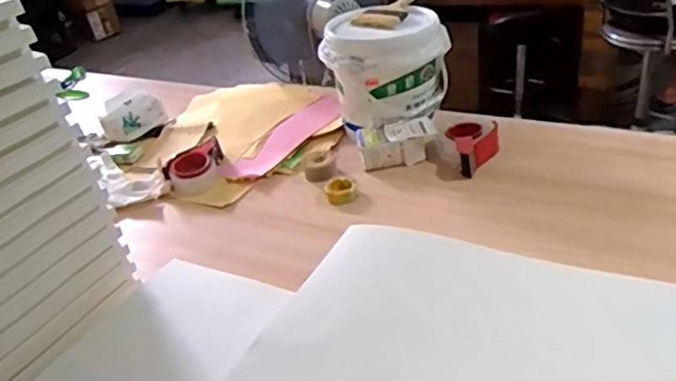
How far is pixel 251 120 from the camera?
1.47 m

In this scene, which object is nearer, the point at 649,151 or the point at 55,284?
the point at 55,284

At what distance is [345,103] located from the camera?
1.36m

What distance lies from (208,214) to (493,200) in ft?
1.81

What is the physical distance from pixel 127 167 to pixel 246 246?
0.42m

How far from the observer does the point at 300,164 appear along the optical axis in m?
1.32

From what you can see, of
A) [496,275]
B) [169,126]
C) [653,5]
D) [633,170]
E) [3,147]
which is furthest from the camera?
[653,5]

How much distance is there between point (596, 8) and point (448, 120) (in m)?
1.42

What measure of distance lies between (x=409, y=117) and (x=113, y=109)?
703mm

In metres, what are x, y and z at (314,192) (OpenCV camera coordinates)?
(-0.048, 0.004, 1.253)

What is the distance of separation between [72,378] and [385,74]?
2.648ft

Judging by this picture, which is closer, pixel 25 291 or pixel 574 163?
pixel 25 291

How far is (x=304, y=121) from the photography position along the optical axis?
1.46 meters

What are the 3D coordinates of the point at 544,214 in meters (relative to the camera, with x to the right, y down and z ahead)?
(0.384, 0.045, 1.155)

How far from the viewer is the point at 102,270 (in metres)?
0.85

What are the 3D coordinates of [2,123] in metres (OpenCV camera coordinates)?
(-0.385, -0.076, 0.719)

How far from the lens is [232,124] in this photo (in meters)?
1.46

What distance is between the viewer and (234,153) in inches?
53.96

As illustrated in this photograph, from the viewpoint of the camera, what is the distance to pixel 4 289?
29.37 inches

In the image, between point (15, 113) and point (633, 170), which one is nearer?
point (15, 113)

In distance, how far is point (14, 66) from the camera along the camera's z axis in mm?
726

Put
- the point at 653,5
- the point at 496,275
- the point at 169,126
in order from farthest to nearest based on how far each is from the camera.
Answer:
the point at 653,5 → the point at 169,126 → the point at 496,275

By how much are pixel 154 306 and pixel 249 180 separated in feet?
1.70
